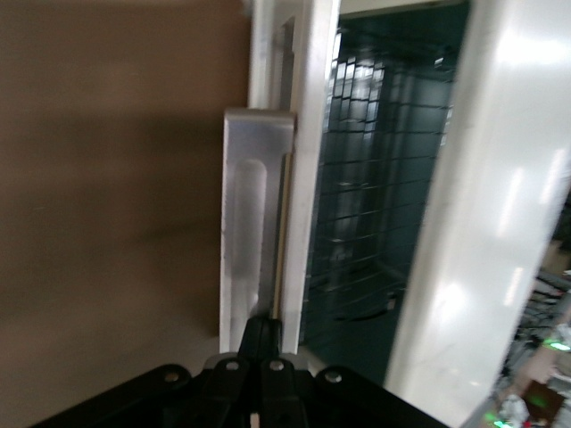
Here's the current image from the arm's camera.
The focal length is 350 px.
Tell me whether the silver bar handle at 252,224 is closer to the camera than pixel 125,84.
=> Yes.
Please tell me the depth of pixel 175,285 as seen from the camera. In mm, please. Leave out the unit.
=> 316
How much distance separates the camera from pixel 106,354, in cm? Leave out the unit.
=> 29.1
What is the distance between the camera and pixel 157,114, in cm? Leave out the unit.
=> 26.0
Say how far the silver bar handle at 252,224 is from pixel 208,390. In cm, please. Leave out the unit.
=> 6.8
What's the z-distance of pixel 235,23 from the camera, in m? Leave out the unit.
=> 0.278
